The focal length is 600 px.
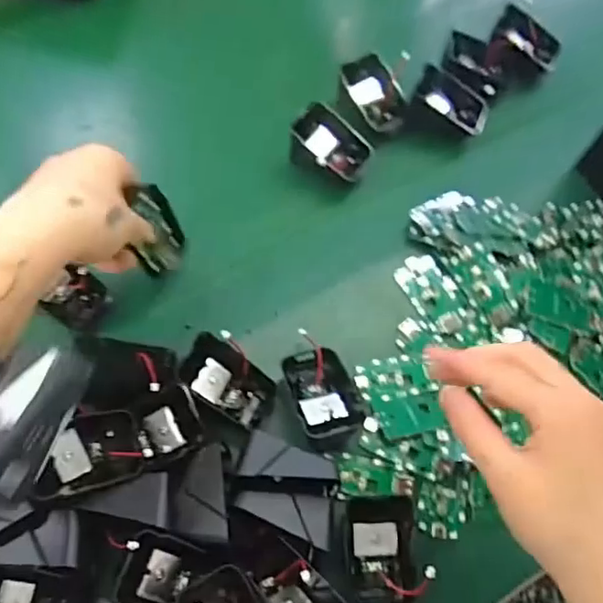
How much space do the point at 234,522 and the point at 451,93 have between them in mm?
429

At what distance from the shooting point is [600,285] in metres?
0.498

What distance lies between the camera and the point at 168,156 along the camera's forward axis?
0.732 meters

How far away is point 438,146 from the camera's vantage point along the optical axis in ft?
1.941

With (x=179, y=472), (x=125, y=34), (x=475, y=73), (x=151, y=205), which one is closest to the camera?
(x=179, y=472)

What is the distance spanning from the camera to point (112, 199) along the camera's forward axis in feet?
1.099

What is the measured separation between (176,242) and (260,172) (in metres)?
0.315

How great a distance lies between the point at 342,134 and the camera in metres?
0.529

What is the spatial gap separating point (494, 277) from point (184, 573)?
0.307 metres

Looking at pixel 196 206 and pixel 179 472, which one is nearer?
pixel 179 472

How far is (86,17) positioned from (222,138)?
189 mm

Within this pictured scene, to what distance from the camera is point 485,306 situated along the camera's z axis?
470 millimetres

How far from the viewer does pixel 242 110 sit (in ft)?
2.422

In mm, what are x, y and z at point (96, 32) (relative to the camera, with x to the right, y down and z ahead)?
(-224, -289, 674)

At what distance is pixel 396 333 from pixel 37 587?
29.8 cm

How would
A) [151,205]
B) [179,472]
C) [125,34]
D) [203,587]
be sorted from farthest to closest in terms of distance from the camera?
[125,34], [151,205], [179,472], [203,587]

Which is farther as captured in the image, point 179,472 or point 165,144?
point 165,144

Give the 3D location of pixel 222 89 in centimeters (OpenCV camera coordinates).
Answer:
(-9.4, -24.5, 73.0)

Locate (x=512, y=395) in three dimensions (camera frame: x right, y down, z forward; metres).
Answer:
(0.107, 0.049, 0.310)

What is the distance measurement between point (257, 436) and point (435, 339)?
0.541ft

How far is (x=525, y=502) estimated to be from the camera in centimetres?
29.5

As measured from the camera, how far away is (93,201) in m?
0.317
